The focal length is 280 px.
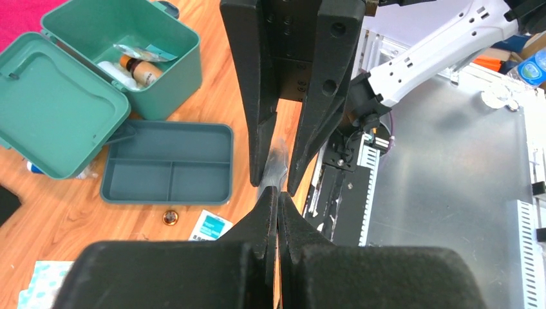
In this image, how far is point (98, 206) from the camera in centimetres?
46.9

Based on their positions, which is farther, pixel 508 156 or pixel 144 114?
pixel 508 156

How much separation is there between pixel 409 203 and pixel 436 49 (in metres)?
0.305

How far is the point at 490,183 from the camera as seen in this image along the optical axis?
2.048 feet

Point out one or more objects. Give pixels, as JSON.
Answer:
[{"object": "box", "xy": [148, 45]}]

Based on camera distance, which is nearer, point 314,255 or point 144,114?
point 314,255

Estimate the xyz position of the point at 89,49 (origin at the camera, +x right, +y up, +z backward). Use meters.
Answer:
(-0.373, 0.214, -0.544)

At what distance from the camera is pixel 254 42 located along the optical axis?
0.153 m

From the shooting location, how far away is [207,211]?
496mm

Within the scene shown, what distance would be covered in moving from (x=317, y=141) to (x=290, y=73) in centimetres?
5.4

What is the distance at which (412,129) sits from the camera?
0.643m

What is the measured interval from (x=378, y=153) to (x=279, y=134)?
8.59 inches

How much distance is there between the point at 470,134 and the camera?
66.7cm

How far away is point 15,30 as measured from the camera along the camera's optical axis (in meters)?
0.539

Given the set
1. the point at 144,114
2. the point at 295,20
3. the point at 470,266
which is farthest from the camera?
the point at 470,266

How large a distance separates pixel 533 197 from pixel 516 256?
0.160 m

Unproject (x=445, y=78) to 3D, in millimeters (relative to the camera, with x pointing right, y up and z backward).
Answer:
(440, 208, -722)

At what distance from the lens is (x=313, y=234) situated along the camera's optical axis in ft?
0.272
